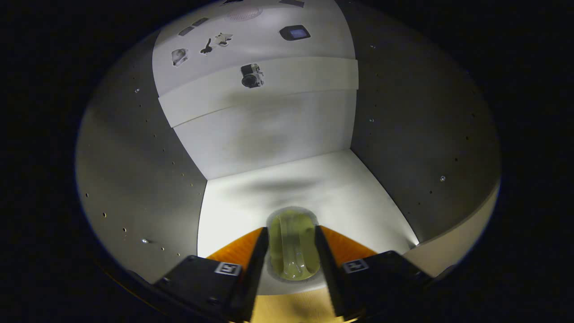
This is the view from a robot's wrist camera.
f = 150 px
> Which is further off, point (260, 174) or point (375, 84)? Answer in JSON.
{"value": "point (260, 174)"}
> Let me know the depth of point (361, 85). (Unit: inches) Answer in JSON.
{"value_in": 7.7}
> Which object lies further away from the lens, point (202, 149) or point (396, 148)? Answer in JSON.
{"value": "point (202, 149)"}
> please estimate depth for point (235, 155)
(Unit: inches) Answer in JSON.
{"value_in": 10.3}
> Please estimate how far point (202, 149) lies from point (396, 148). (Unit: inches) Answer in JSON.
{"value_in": 12.6}
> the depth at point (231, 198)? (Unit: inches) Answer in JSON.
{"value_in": 9.7}
